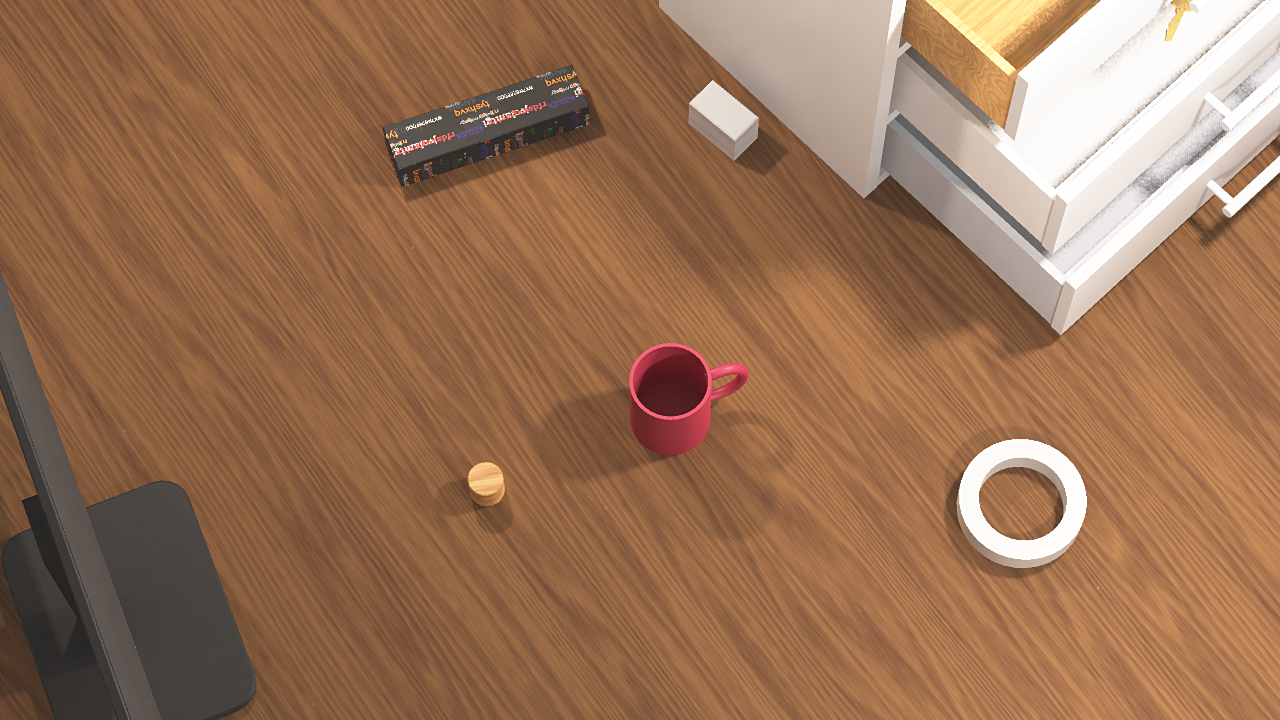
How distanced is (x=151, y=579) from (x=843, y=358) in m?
0.634

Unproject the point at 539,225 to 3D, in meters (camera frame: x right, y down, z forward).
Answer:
(-0.091, -0.121, 2.749)

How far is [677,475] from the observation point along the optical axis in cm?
266.0

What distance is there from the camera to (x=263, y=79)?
2805 millimetres

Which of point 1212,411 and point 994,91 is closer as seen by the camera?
point 994,91

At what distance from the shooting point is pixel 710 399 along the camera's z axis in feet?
8.588

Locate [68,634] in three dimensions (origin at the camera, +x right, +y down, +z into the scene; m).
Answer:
(-0.487, 0.234, 2.599)

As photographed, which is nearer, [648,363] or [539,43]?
[648,363]

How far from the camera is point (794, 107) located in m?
2.736

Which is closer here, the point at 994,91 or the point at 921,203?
the point at 994,91

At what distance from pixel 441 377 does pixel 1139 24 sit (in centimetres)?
68.2

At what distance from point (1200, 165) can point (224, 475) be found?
0.889 metres

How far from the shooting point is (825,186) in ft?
9.060

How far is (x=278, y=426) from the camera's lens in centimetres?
267.9

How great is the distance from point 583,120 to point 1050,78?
51.7cm

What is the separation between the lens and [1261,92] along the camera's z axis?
2.569 metres

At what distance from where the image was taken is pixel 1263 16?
2.544m
